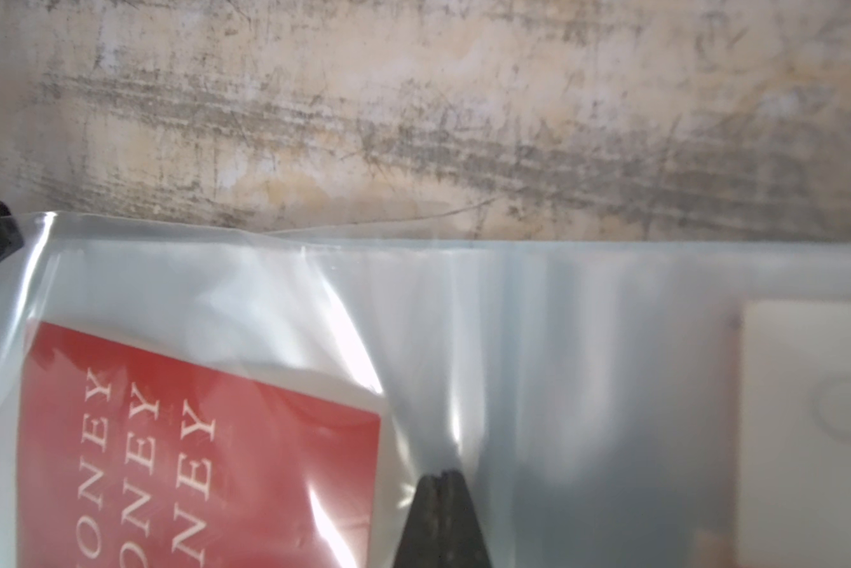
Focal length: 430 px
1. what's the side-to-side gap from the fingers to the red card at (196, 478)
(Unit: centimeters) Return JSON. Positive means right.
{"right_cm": -6.2}
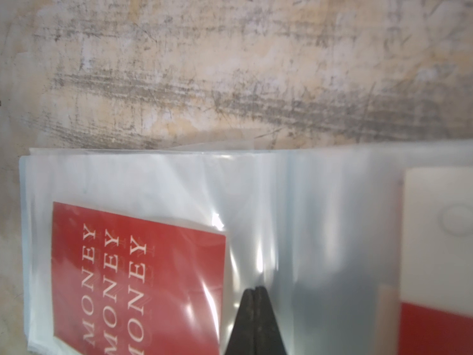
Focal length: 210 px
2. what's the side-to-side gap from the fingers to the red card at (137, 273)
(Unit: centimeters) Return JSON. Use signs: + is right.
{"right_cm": -6.3}
